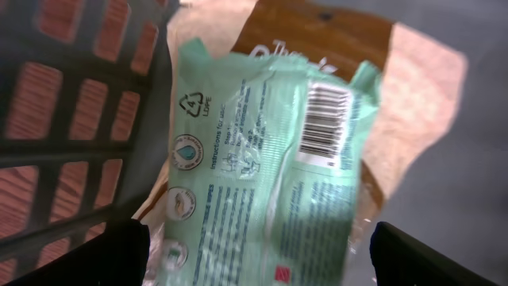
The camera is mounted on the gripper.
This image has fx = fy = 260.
You point straight at the green packet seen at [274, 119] after moving 0.008m to the right and 0.039m up.
Projected onto the approach axis, the distance from the fingertips to the green packet comes to 0.018m.
